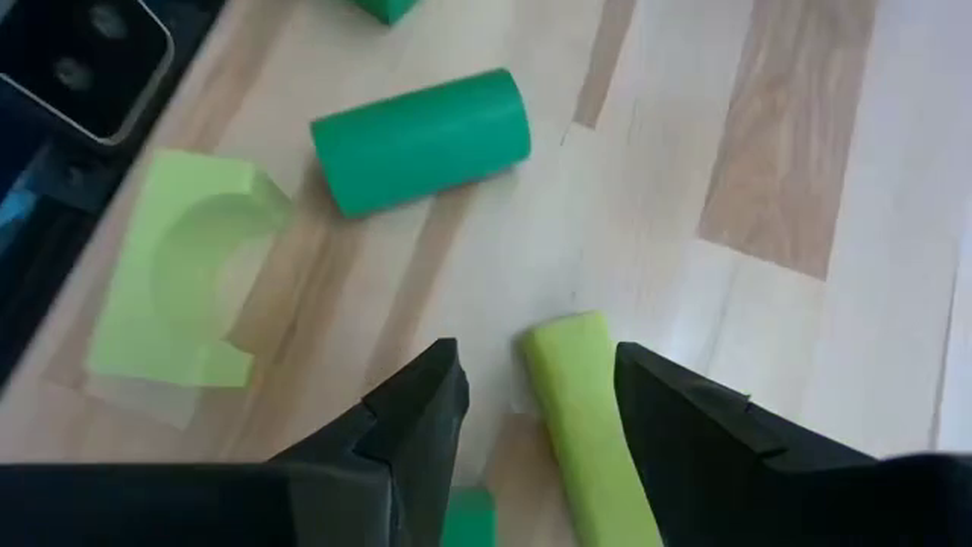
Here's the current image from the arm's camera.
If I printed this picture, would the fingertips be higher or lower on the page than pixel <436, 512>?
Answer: Higher.
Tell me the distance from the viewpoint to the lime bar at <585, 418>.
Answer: Approximately 13.6 centimeters.
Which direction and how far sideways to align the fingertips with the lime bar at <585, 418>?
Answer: Right by 1.5 centimeters.
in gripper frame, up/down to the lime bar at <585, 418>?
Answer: Down by 2.8 centimeters.
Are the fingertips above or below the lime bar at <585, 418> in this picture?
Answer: Above.
